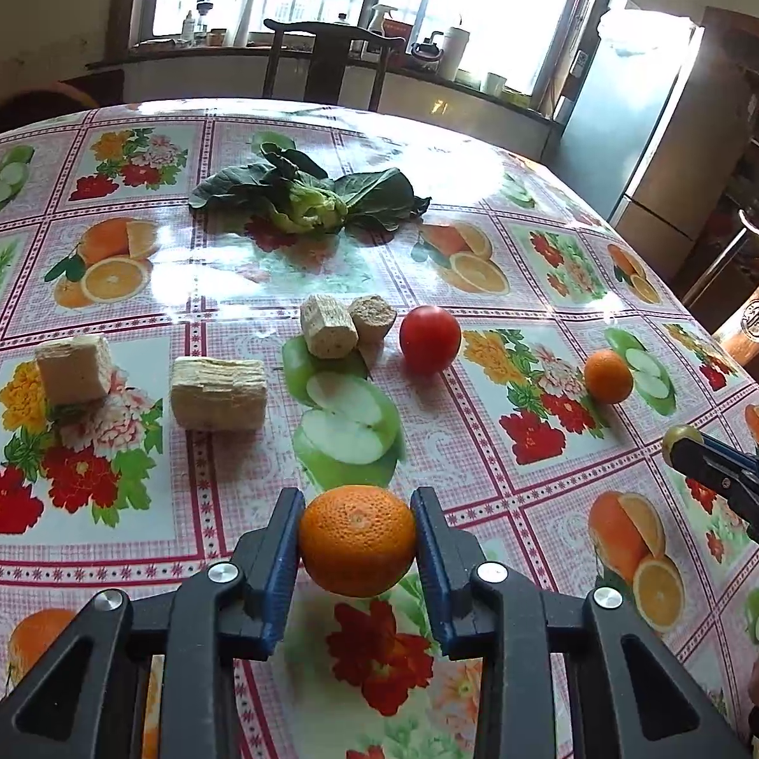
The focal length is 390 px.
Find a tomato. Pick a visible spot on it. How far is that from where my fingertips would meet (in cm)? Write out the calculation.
Where the fingertips would meet: pixel (355, 500), depth ≈ 13.1 cm
Tomato: pixel (430, 331), depth ≈ 18.0 cm
Forward = object depth - fingertip depth = 18.0 - 13.1 = 4.9 cm
Right of the fingertips ≈ 3.5 cm
Down from the fingertips ≈ -6.6 cm
Total distance = sqrt(forward^2 + right^2 + down^2) = sqrt(4.9^2 + 3.5^2 + (-6.6)^2) = 8.9 cm
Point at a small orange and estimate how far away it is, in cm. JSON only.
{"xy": [356, 532], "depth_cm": 9.8}
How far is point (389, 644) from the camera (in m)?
0.113
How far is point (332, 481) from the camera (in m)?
0.148
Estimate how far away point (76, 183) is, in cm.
21.4
